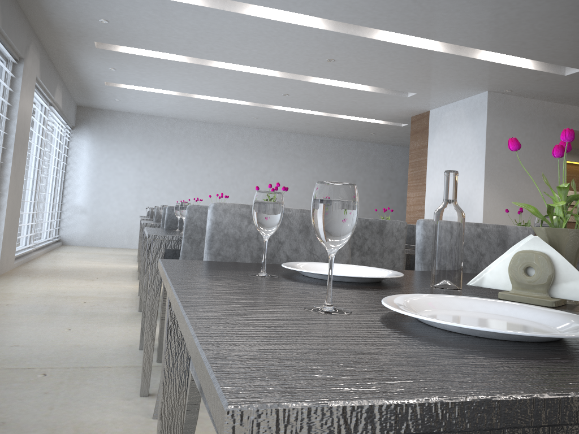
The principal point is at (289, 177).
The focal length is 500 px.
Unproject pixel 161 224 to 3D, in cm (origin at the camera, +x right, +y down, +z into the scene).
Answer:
(-88, 32, 343)

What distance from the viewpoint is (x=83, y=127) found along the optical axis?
904 cm

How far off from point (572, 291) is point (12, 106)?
5.25 m

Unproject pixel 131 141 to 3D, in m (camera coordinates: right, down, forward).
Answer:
(-2.93, -0.67, 9.27)

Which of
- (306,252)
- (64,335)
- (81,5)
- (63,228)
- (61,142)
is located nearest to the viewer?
(306,252)

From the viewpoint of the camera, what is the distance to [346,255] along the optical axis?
1287 millimetres

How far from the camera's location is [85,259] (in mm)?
6731

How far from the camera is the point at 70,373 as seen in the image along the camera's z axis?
217cm

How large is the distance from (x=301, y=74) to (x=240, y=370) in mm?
5948

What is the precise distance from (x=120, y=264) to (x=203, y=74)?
268cm

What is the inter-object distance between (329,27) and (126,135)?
227 inches

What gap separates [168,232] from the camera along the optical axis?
2.23 meters

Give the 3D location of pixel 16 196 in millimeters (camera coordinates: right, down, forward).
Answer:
(-2815, 193, 5158)

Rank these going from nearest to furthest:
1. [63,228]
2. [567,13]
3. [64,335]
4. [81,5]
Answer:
[64,335] → [567,13] → [81,5] → [63,228]

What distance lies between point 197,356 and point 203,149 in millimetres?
9456

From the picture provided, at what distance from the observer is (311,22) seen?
4.58 metres

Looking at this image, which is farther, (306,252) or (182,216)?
(182,216)

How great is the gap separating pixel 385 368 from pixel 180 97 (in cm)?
776

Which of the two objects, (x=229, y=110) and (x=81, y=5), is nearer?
(x=81, y=5)

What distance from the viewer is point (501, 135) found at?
6219 millimetres

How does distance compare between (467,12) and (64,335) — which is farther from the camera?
(467,12)

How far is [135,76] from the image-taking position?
6727 millimetres

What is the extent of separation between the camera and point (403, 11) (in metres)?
4.11
